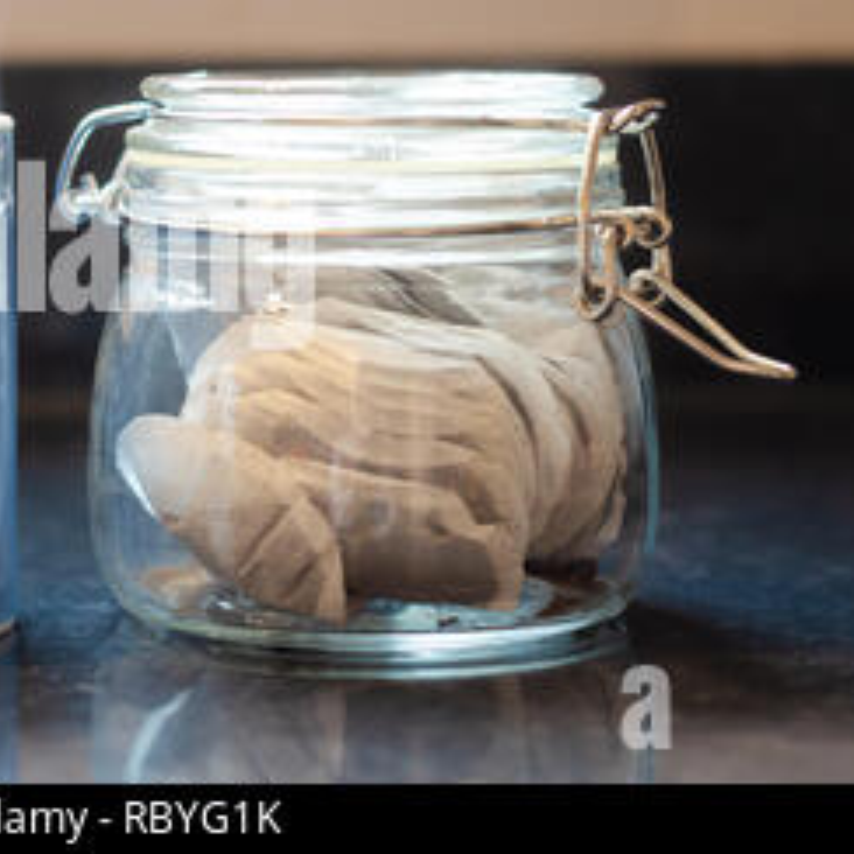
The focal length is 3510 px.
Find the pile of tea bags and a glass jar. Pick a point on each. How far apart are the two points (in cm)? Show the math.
Pile of tea bags: at (390, 449), depth ≈ 60.6 cm
Glass jar: at (379, 362), depth ≈ 60.9 cm
Offset across the image ≈ 1.5 cm
Depth offset = 60.9 - 60.6 = 0.3 cm
Total distance = √(offset across the image² + depth offset²) = √(1.5² + 0.3²) = 1.5 cm
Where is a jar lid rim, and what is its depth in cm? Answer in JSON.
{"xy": [369, 92], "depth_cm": 63.8}
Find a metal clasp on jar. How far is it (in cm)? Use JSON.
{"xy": [656, 243], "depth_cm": 63.9}
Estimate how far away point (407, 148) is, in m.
0.627
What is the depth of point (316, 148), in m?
0.629
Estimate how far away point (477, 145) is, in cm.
63.0
